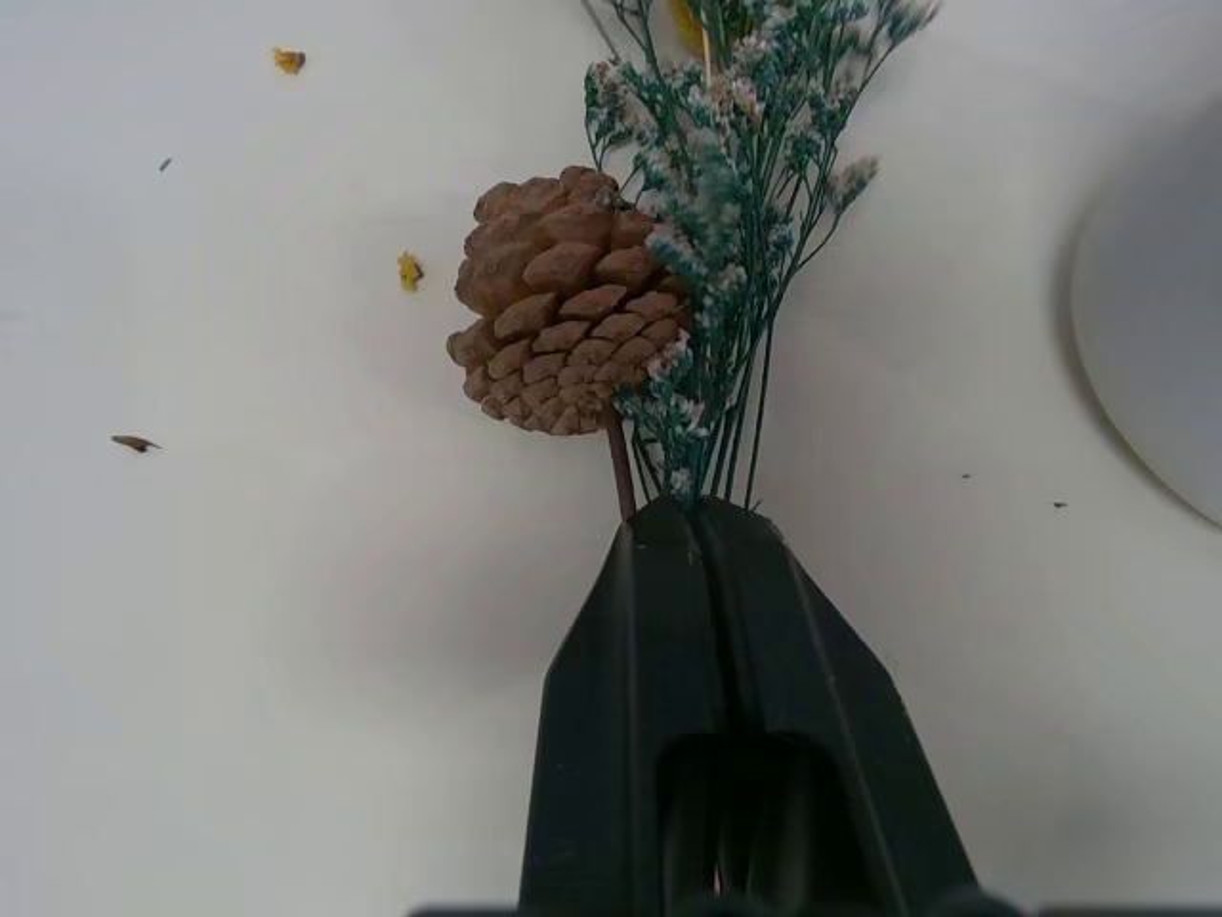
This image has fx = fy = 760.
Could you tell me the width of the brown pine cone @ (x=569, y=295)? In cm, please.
It's about 3.4 cm across.

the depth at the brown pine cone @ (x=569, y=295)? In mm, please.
Roughly 108 mm from the viewpoint.

